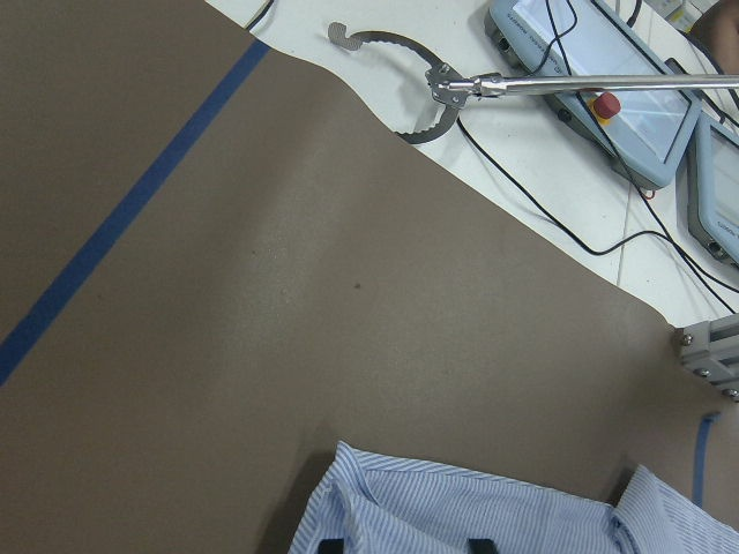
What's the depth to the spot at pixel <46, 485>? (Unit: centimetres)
20.5
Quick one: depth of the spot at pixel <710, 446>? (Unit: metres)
0.388
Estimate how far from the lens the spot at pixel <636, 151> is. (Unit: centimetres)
63.2
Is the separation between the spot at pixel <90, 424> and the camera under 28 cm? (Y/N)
Y
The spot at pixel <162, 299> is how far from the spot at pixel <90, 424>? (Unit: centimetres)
6.2
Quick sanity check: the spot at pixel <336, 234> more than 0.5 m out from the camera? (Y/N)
N
